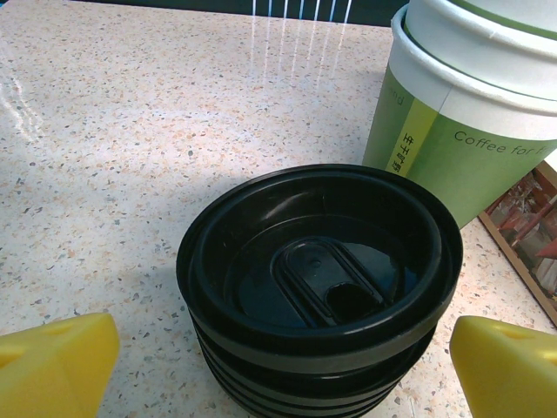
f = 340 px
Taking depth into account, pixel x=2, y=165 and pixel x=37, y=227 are 6.1 cm apart.
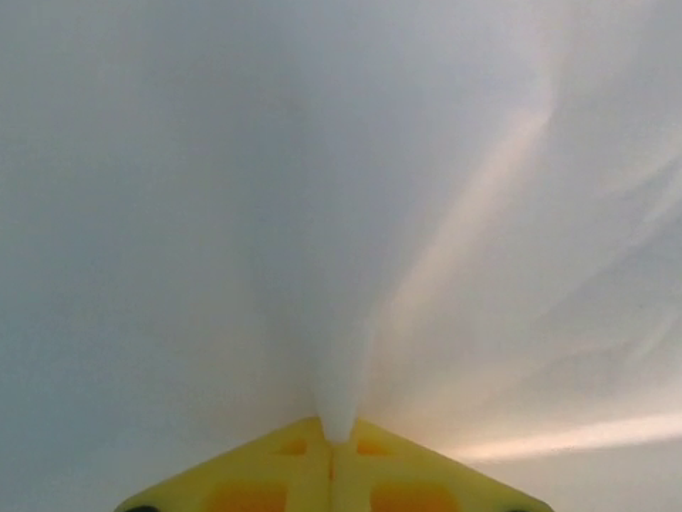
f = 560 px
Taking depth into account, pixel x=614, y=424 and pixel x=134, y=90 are 9.7 cm apart.
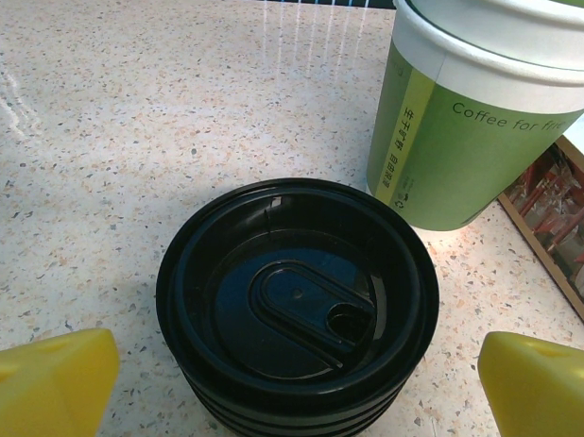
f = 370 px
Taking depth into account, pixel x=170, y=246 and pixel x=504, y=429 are 10.6 cm apart.
